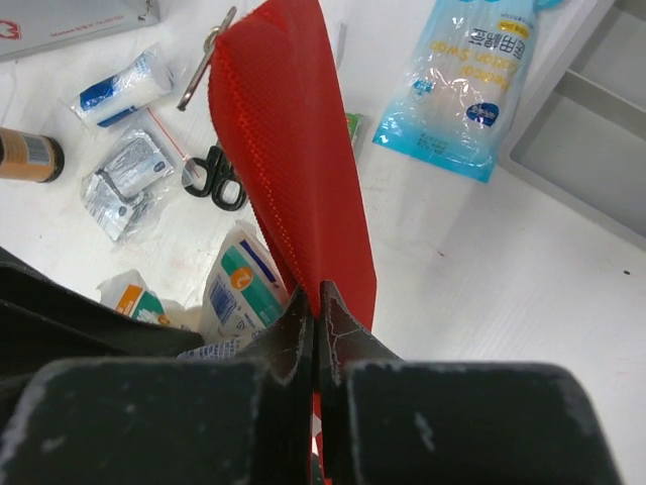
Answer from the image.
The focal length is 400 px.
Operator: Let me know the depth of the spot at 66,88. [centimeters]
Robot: ~36.9 centimeters.
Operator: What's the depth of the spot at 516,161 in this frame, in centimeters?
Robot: ~29.1 centimeters.
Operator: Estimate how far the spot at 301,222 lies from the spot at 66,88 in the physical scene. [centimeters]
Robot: ~38.4 centimeters.
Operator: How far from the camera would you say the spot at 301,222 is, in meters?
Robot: ~0.102 meters.
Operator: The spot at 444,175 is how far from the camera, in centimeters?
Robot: ~30.5 centimeters.
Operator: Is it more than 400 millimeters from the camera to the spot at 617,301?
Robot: No.
